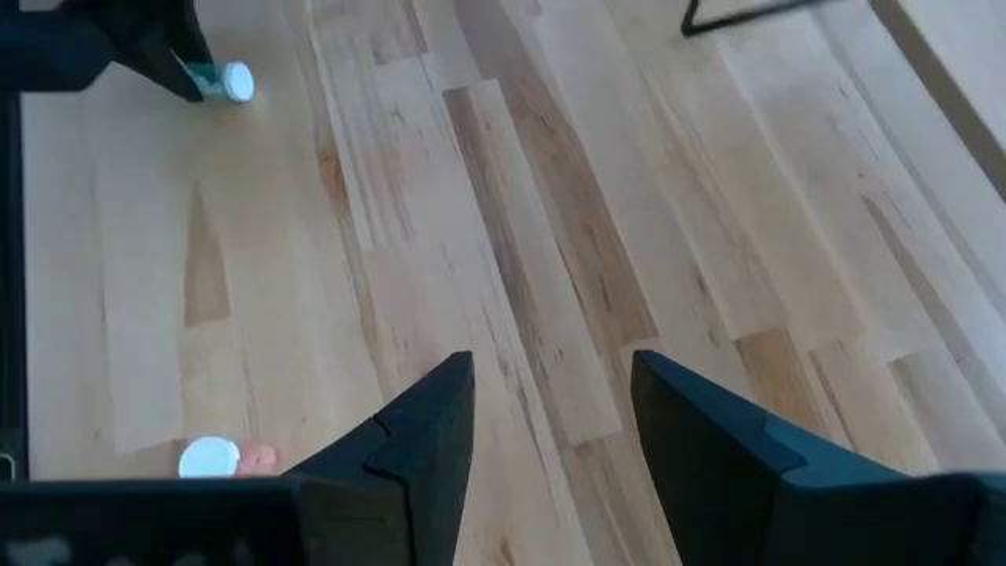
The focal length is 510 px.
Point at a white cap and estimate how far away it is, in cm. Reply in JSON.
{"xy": [211, 456], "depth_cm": 25.5}
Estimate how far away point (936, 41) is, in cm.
22.7
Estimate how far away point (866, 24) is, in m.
0.414
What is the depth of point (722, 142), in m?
0.381
